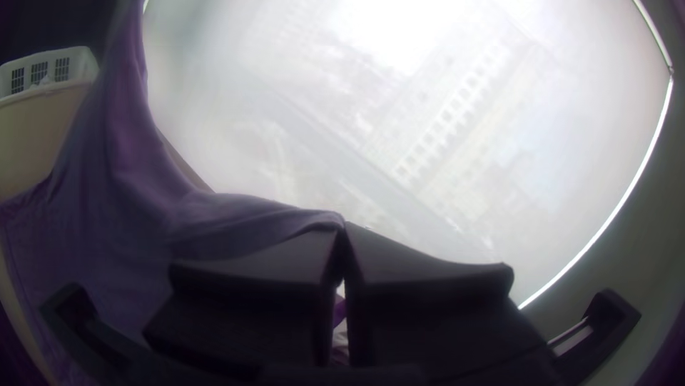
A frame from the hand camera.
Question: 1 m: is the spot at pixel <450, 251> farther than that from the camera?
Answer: No.

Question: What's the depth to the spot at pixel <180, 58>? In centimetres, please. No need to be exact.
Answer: About 63 cm.

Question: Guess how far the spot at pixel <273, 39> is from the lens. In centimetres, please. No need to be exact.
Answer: About 53 cm.

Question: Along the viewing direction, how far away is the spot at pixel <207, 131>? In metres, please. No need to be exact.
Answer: About 0.68 m.

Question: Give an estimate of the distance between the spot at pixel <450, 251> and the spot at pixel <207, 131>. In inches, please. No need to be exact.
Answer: About 31 in.

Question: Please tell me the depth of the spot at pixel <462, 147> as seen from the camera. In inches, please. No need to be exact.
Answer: About 19 in.

